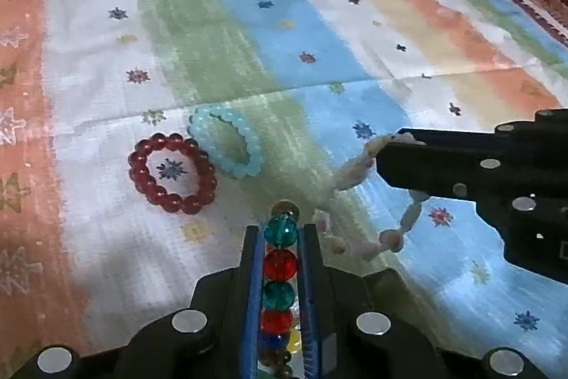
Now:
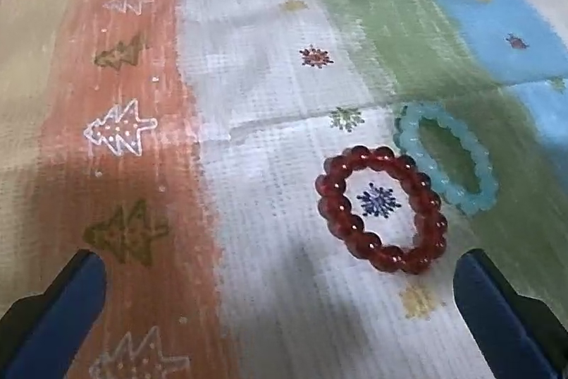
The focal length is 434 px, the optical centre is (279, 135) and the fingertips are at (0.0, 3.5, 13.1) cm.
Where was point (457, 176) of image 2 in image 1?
[231, 152]
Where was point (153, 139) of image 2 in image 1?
[23, 134]
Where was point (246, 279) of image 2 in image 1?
[80, 219]
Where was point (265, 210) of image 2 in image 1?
[94, 177]
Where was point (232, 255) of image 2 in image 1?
[71, 204]
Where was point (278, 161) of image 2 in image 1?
[105, 146]
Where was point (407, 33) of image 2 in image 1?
[213, 56]
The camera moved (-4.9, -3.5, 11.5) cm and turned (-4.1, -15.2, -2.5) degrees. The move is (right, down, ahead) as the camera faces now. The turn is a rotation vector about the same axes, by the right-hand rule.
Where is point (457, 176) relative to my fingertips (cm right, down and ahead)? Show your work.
Same point in image 1: (231, 152)
Lens distortion: too large to triangulate
Depth ≈ 23.8 cm
Right of the camera ≈ 10.4 cm
Down from the camera ≈ 2.4 cm
Offset = (right, down, depth) − fingertips = (10.4, 2.4, 23.8) − (0.0, 3.5, 13.1) = (10.4, -1.1, 10.7) cm
Would the fingertips close on that exact spot? no
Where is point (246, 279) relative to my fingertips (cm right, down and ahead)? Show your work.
Same point in image 1: (80, 219)
Lens distortion: significant, but it mostly cancels in the depth
Corrected for the turn = (80, 219) rotated by (4.1, 15.2, 2.5) degrees = (206, 176)
Shift in y = 176 − 279 = -103 px
Pixels from centre = 176 − 135 = 41 px
Depth = (focal length × move down − pixels from centre × move ahead) ÷ shift = (434 × (-3.5) − 41 × 11.5) ÷ (-103) = (-1519 − 471.5) ÷ (-103) = -1990.5 ÷ (-103) = 19.3 cm
Right of the camera ≈ -1.5 cm
Down from the camera ≈ 6.7 cm
Offset = (right, down, depth) − fingertips = (-1.5, 6.7, 19.3) − (0.0, 3.5, 13.1) = (-1.5, 3.2, 6.2) cm
Would the fingertips close on that exact spot? no
